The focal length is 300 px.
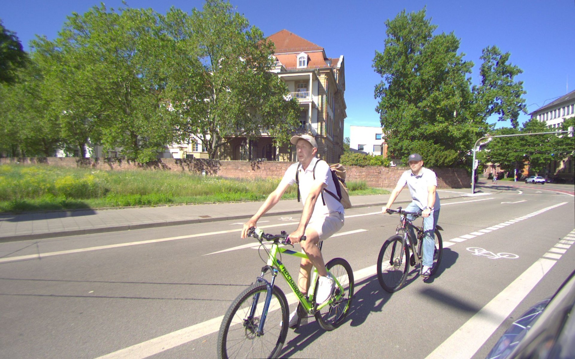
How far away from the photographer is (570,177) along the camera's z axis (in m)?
70.9

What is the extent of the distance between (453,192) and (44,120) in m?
43.3

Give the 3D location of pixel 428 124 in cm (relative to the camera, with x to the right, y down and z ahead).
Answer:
(1576, -535, 3232)

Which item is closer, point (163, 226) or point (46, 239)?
point (46, 239)

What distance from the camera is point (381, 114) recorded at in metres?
39.8

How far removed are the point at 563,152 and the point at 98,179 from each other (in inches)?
3245

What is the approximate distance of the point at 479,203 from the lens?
1695 cm

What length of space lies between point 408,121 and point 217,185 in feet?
90.4

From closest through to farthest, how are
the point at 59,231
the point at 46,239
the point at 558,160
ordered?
1. the point at 46,239
2. the point at 59,231
3. the point at 558,160

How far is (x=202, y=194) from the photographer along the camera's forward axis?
1421 centimetres

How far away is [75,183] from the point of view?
36.6 ft

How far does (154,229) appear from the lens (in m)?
7.96

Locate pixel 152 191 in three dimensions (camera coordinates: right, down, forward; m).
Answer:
(-5.59, 0.62, 12.68)

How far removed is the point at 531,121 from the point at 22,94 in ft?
330

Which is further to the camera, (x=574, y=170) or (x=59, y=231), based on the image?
(x=574, y=170)

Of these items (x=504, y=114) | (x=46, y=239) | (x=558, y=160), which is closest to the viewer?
(x=46, y=239)

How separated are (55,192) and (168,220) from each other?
5.18m

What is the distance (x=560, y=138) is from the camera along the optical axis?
5973cm

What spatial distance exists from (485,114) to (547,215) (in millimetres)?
24376

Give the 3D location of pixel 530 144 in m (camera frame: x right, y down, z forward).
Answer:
(60.68, -7.52, 73.00)

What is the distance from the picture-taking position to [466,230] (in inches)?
335

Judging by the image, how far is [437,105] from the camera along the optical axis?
3198 centimetres

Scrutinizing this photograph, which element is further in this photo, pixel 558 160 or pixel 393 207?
pixel 558 160
